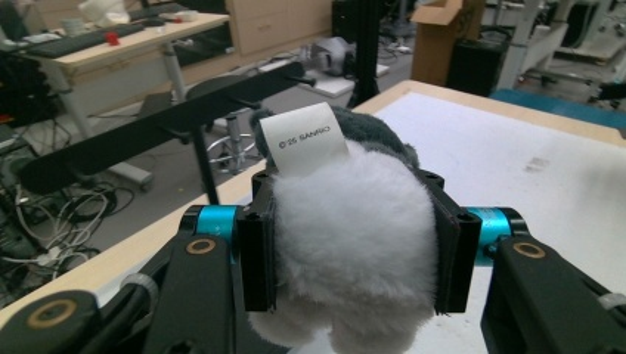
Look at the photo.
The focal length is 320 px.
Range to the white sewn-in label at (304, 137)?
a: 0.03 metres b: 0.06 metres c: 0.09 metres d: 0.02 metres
c

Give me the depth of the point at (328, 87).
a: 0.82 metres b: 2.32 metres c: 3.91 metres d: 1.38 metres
b

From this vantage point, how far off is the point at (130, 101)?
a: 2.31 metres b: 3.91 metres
a

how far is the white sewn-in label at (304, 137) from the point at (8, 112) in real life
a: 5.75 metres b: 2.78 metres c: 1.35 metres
b

